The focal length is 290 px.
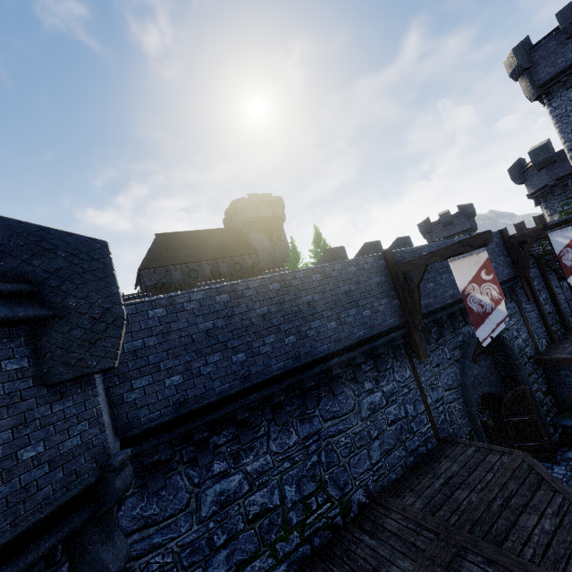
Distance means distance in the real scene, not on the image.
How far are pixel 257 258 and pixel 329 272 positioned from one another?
32296mm

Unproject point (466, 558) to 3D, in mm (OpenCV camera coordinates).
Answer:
(3681, 5535, 5816)

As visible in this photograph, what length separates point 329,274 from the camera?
351 inches

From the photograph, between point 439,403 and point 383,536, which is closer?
point 383,536

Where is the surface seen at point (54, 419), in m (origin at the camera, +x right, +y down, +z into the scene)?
(-2.77, 1.59, 3.41)

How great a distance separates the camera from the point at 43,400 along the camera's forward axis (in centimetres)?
337

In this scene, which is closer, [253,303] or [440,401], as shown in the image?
[253,303]

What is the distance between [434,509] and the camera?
23.8 ft

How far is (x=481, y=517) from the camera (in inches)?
262

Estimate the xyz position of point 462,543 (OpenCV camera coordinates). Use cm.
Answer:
(377, 550, 611)

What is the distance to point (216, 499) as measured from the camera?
250 inches

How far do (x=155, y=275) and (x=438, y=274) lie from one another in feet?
99.8

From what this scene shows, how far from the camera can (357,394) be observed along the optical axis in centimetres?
889

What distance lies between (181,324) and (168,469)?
303cm

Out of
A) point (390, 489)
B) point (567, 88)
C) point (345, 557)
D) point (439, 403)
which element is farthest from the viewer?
point (567, 88)

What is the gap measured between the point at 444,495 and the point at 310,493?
3605 mm

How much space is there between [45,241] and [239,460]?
19.6 feet

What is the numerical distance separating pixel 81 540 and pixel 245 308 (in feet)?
15.6

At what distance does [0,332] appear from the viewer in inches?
125

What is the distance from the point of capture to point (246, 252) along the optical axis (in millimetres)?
39562

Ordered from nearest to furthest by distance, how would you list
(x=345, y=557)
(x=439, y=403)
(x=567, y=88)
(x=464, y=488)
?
1. (x=345, y=557)
2. (x=464, y=488)
3. (x=439, y=403)
4. (x=567, y=88)

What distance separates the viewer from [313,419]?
26.1ft

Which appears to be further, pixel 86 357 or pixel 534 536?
pixel 534 536
